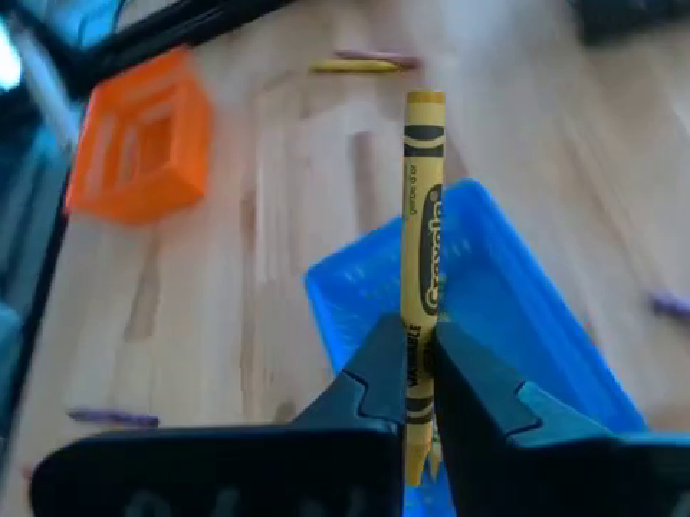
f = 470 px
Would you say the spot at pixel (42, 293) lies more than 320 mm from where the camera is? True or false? true
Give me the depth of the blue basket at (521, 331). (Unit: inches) 10.2 in
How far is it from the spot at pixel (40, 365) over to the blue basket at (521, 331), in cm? 40.3 cm
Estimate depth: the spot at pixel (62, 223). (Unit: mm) 511 mm
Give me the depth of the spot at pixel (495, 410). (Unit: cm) 6.3 cm
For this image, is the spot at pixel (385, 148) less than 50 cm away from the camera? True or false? true
